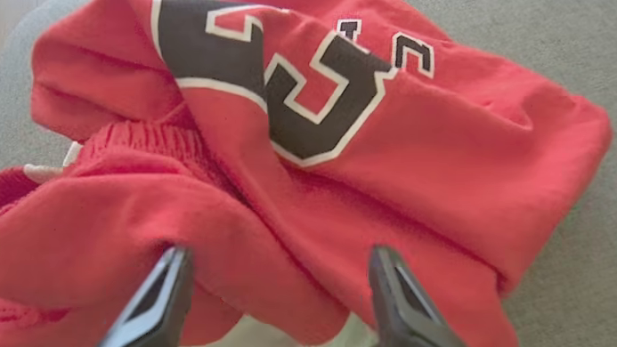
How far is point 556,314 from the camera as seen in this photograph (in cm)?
22.7

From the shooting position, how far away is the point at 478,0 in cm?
29.4

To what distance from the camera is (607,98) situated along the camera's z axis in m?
0.29

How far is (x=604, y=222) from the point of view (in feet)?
0.84

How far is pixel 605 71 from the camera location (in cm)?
28.8

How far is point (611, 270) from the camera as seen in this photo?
0.24 meters

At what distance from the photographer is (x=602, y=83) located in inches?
11.32

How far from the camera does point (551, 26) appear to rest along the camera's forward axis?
288 millimetres
